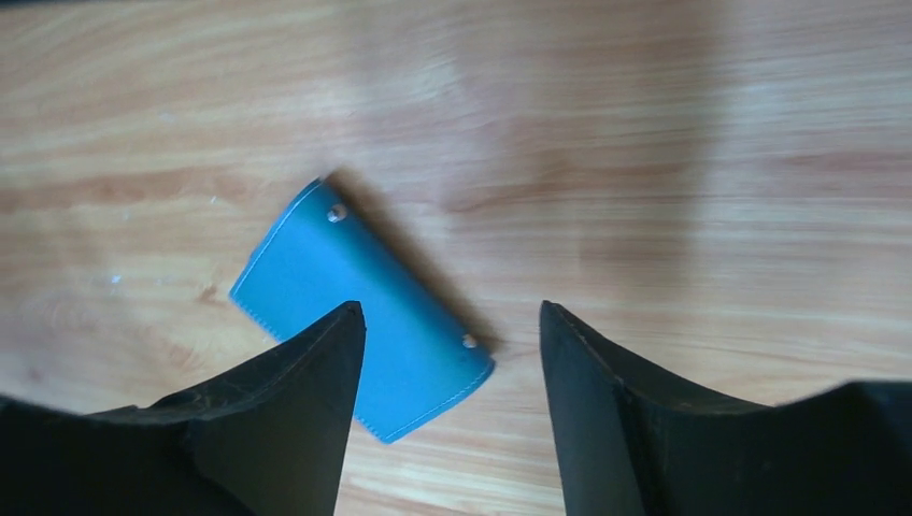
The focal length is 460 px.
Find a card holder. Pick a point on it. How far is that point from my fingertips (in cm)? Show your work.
Where the fingertips would meet: pixel (432, 311), depth ≈ 14.9 cm
Card holder: pixel (321, 266), depth ≈ 18.7 cm
Ahead = object depth - fingertip depth = 18.7 - 14.9 = 3.8 cm
Right of the fingertips ≈ -4.7 cm
Down from the fingertips ≈ -1.4 cm
Total distance = √(ahead² + right² + down²) = √(3.8² + (-4.7)² + (-1.4)²) = 6.2 cm
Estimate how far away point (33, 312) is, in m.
0.335
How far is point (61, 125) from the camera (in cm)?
23.1
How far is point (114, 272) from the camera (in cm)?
27.4
